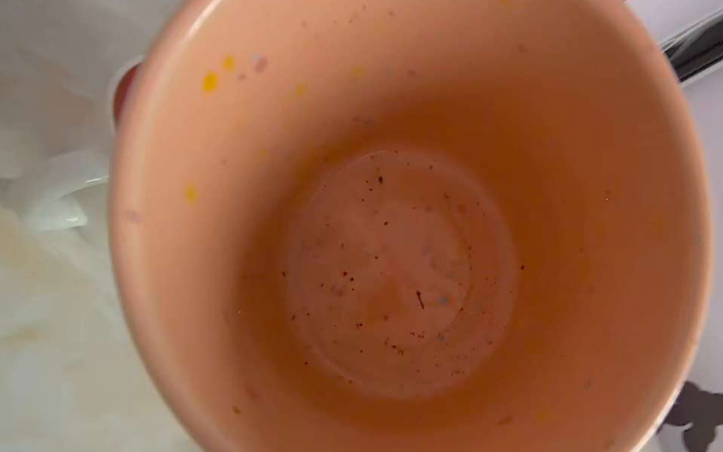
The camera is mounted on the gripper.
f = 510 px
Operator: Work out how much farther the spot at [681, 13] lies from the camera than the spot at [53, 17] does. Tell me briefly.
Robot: 39 cm more distance.
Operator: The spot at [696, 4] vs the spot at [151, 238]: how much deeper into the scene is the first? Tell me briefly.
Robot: I'd say 64 cm.
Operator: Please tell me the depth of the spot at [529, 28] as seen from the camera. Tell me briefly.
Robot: Around 9 cm.
